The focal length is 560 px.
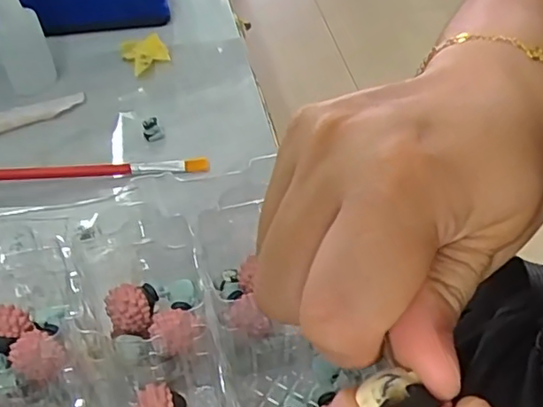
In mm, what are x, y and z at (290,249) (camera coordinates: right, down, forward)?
(5, 11, 132)

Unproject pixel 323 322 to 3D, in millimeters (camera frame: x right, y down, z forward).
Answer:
(11, 24, 114)

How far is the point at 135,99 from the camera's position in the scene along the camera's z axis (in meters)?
0.380

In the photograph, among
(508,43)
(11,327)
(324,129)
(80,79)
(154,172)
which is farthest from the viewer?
(80,79)

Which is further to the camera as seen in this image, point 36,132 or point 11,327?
point 36,132

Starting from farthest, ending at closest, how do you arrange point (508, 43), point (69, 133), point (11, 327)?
point (69, 133), point (11, 327), point (508, 43)

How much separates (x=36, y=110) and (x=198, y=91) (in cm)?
10.9

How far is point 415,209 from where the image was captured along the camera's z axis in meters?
0.115

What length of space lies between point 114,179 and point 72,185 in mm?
24

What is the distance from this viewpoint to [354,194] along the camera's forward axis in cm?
12.3

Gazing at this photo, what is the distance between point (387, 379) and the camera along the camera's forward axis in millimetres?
111

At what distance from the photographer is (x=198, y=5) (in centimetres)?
63.9

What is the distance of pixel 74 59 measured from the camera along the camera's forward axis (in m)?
0.422

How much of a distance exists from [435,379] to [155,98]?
0.311m

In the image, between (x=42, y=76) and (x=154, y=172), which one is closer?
(x=154, y=172)

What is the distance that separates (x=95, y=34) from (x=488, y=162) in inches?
15.35

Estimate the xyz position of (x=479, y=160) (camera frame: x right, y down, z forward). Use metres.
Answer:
(0.048, -0.010, 0.128)

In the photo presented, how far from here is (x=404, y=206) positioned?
0.377 feet

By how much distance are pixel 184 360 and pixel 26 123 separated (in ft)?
0.743

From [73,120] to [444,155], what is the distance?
0.303 meters

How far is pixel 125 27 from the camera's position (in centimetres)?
45.0

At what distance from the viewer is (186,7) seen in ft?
2.048
